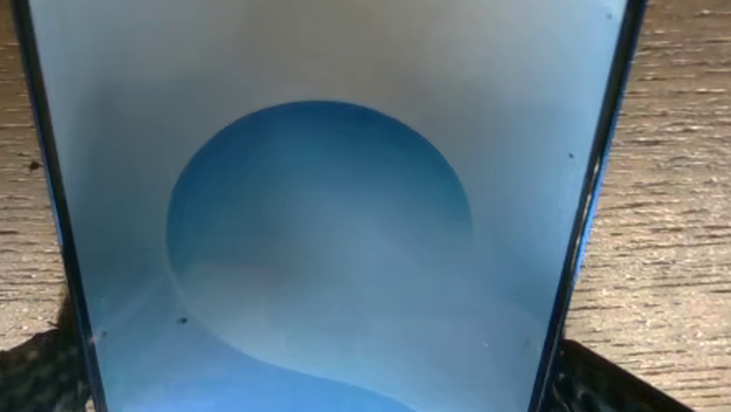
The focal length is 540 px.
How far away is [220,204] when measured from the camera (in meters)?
0.073

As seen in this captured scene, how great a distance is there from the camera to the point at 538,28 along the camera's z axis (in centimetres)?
6.5

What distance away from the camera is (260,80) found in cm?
6.6

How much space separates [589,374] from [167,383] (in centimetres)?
6.8

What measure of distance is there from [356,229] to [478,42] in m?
0.030

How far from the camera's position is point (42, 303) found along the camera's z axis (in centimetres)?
8.9

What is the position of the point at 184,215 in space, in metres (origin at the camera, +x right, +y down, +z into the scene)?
(-0.025, 0.001, 0.074)

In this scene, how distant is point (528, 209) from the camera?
77mm

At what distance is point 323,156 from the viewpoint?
71 millimetres

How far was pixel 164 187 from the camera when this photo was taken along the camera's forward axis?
0.072m

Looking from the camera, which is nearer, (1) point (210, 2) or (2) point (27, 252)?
(1) point (210, 2)

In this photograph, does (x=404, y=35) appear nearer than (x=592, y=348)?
Yes

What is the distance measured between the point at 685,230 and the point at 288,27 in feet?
0.234

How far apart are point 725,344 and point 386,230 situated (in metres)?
0.069

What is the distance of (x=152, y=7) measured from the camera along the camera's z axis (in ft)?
0.199

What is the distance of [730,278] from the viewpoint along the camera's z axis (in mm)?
96

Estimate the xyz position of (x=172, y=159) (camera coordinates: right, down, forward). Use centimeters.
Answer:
(-2.6, -0.6, 7.0)

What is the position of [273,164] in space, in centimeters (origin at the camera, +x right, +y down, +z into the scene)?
(-1.2, -0.6, 7.1)

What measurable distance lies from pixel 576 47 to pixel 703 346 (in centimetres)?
6.6

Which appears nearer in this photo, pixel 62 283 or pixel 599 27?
pixel 599 27

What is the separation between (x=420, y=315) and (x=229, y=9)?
0.052 m
